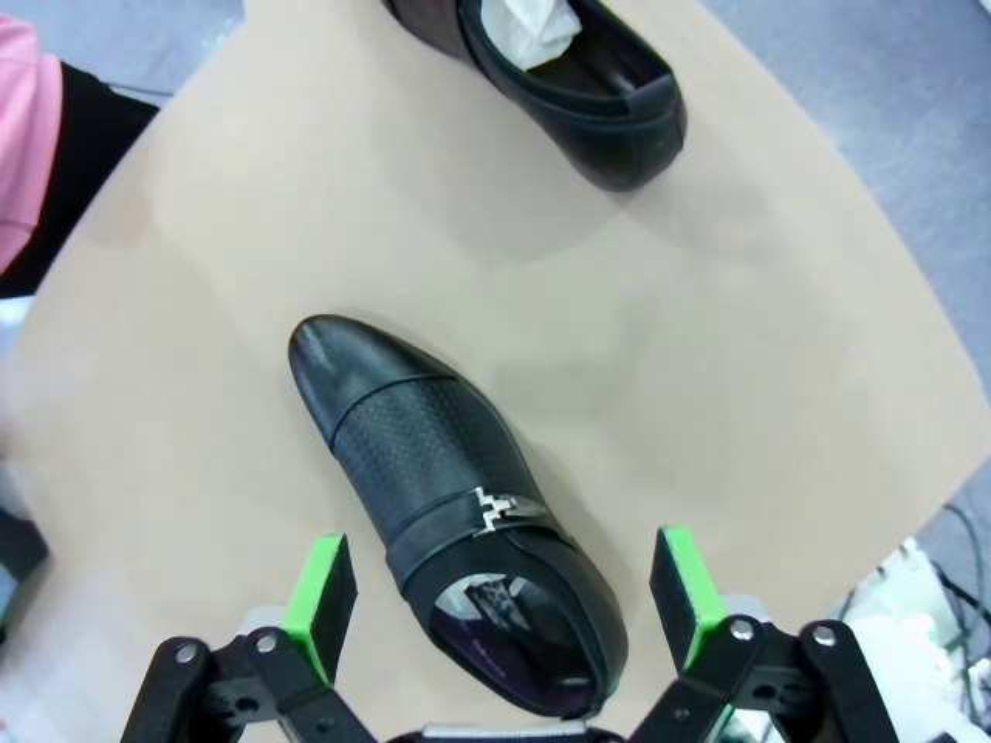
Query: Teleop here, how wide is the shoe at (552, 669) so I can set the jaws?
Result: Around 3.5 inches
